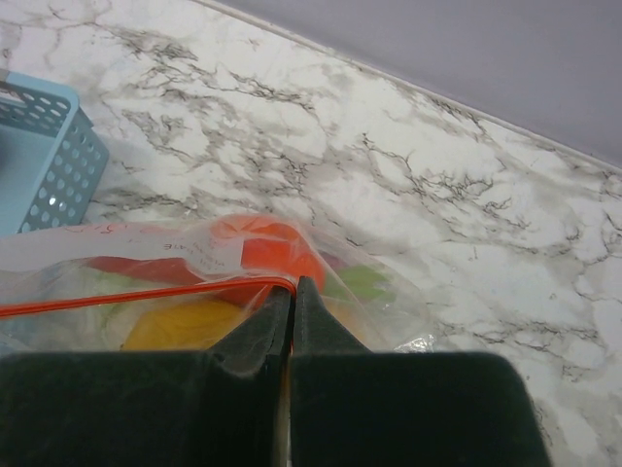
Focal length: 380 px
Operator: Estimate the distance from the camera to pixel (229, 42). Answer in a sentence.
Robot: That's 43.8cm.
Operator: How far is pixel (572, 98) from where the picture was taken? Tell me briefly.
Robot: Depth: 38.3cm.
Operator: Is pixel (77, 109) out past 50cm from the camera? Return a boolean.
Robot: false
Operator: Estimate how far from the lens pixel (421, 83) is. Tell me briefly.
Robot: Roughly 44.0cm from the viewpoint.
